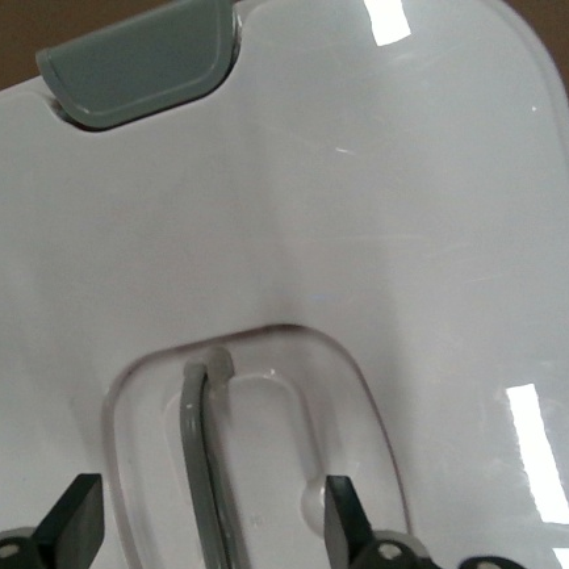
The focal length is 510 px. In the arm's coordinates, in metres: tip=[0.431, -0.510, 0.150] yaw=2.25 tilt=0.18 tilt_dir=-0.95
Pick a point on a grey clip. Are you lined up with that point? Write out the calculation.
Grey clip: at (163, 58)
Going straight down, the gripper lands at: (212, 513)
Error right in the image ~ -0.010 m
Error up in the image ~ 0.140 m
Image right, in the arm's axes = (cos(yaw), sin(yaw)) = (cos(2.25), sin(2.25)) = (-0.628, 0.778)
Image up, in the arm's axes = (-sin(yaw), cos(yaw)) = (-0.778, -0.628)
Move = error right * image right + error up * image up = -0.010 * (-0.628, 0.778) + 0.140 * (-0.778, -0.628) = (-0.103, -0.096) m
Goal = tip + move = (0.431, -0.510) + (-0.103, -0.096) = (0.328, -0.606) m
Distance to move = sqrt((-0.103)**2 + (-0.096)**2) = 0.141 m
Lined up (within 0.02 m)? 0.141 >= 0.02, so no
